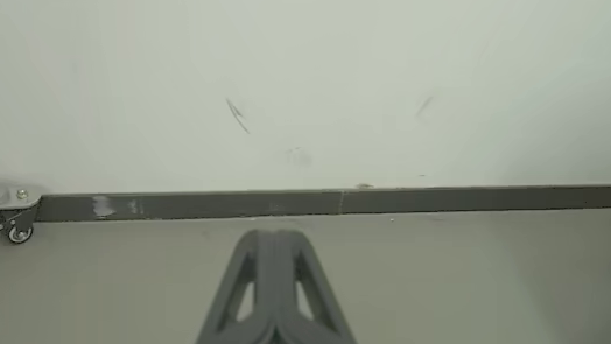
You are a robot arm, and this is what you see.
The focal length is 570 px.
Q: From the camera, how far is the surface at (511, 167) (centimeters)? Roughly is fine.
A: Somewhere near 95 centimeters.
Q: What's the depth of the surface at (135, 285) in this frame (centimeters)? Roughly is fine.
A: Roughly 80 centimeters from the viewpoint.
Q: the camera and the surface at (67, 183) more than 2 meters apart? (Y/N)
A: N
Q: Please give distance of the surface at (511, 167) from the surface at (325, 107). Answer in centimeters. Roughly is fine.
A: About 34 centimeters apart.
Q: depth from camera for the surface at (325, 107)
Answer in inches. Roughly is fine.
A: I'd say 34 inches.
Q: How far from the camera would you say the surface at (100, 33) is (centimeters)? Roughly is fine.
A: The depth is 76 centimeters.
